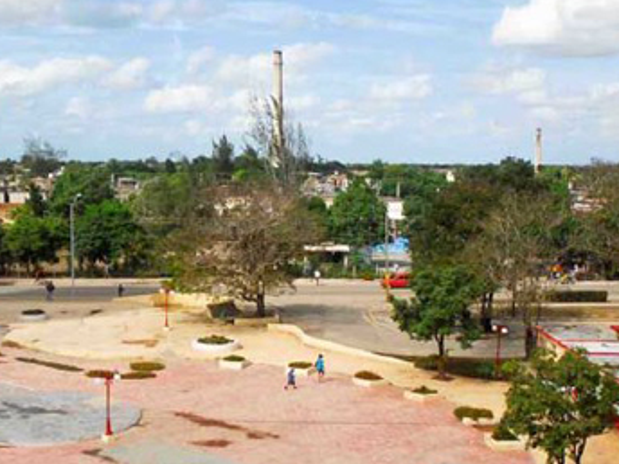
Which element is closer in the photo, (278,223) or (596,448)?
(596,448)

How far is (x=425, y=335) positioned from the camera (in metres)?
41.2

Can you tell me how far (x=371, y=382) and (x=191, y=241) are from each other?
1666cm

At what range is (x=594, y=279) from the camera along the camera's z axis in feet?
265

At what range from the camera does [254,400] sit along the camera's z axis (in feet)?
126

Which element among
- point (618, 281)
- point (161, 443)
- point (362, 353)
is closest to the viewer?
point (161, 443)

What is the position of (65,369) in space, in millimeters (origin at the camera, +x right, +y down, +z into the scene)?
(-10954, 6190, 43299)

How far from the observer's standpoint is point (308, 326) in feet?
180

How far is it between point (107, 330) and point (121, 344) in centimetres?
439

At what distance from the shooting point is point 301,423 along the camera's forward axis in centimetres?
3502

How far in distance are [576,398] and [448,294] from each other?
1467 cm

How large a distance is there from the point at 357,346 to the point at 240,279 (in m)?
8.17

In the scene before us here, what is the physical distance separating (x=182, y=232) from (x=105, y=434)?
23.8 metres

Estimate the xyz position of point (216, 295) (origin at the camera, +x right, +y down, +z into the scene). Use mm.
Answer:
(-5275, 3640, 55583)

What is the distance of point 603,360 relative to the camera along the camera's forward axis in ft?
119

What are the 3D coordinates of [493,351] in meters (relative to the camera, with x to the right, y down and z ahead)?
(9.03, 5.92, 49.22)

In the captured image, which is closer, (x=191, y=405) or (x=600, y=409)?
(x=600, y=409)

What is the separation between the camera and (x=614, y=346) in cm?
3896

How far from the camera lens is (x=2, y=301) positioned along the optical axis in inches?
2552

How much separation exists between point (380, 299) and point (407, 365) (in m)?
22.2

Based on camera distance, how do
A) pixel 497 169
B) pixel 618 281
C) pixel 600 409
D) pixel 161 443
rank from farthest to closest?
1. pixel 618 281
2. pixel 497 169
3. pixel 161 443
4. pixel 600 409

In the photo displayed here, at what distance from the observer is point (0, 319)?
57510 millimetres
